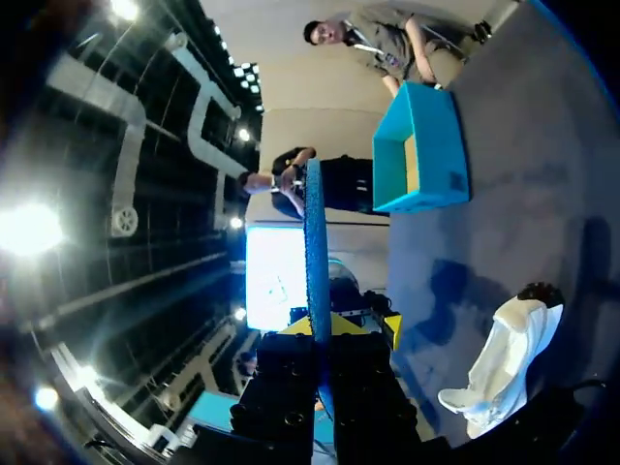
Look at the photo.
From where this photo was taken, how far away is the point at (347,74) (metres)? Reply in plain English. The point at (347,74) has a depth from the camera of 1.64 m.
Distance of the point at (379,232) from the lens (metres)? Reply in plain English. Relative to the camera, the point at (379,232) sits at a depth of 2.01 m.
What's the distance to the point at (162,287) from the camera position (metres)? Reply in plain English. The z-distance from the camera to the point at (162,287) is 3.13 m.
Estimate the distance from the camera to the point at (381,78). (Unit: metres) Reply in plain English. The point at (381,78) lies at roughly 1.65 m from the camera.
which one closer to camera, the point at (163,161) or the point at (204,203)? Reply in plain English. Measured from the camera, the closer of the point at (163,161) and the point at (204,203) is the point at (163,161).
